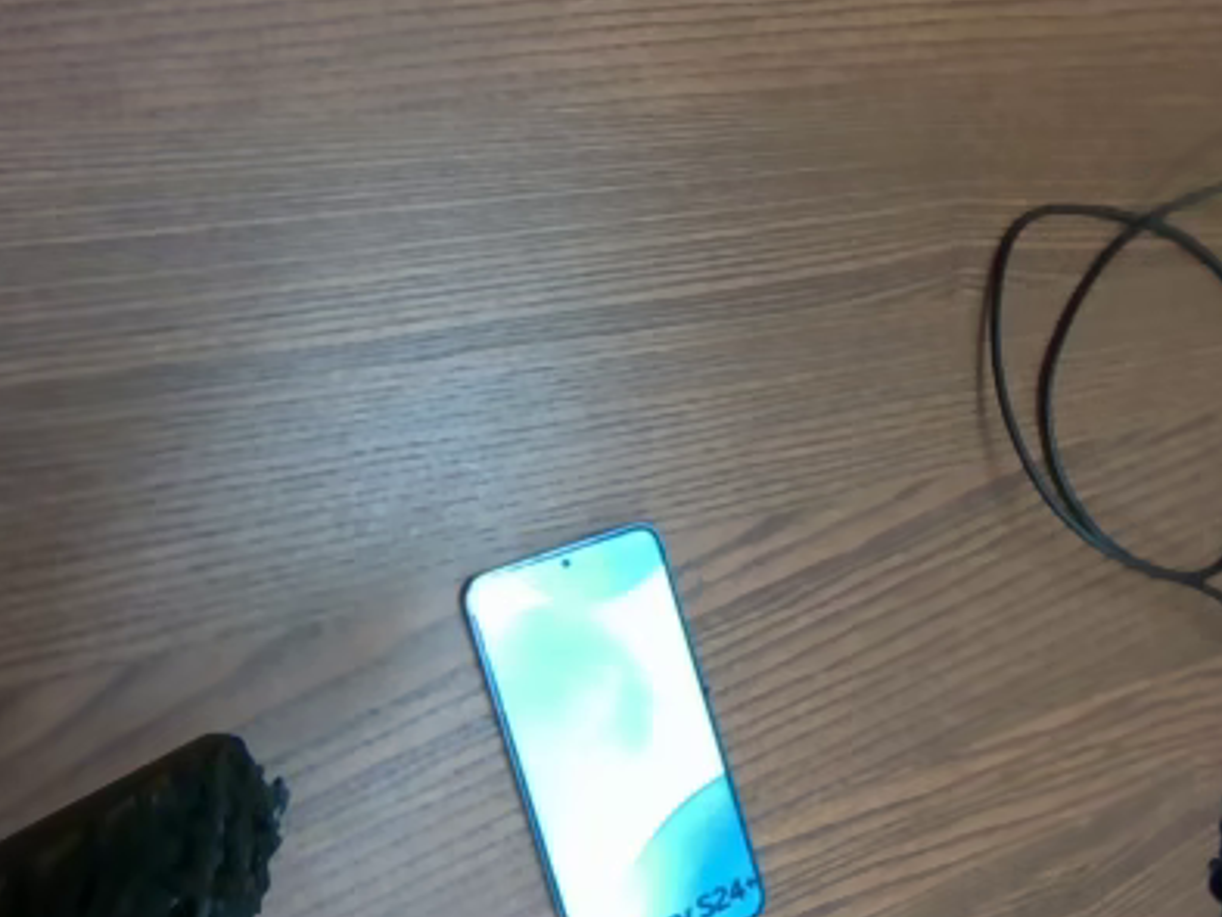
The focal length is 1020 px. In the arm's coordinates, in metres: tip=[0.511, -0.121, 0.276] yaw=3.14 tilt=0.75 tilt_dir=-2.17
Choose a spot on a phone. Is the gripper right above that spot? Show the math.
Phone: pixel (576, 620)
Going straight down, the gripper lands at: (366, 628)
Gap right in the picture ≈ 0.071 m
Gap up in the picture ≈ 0.003 m
Picture right, in the arm's axes = (cos(yaw), sin(yaw)) = (cos(3.14), sin(3.14)) = (-1.000, 0.002)
Picture up, in the arm's axes = (-sin(yaw), cos(yaw)) = (-0.002, -1.000)
Move = gap right · picture right + gap up · picture up = 0.071 · (-1.000, 0.002) + 0.003 · (-0.002, -1.000) = (-0.071, -0.003) m
Goal = tip + move = (0.511, -0.121) + (-0.071, -0.003) = (0.440, -0.124) m
Length of the move = √((-0.071)² + (-0.003)²) = 0.071 m
Lined up (within 0.02 m)? 0.071 ≥ 0.02, so no
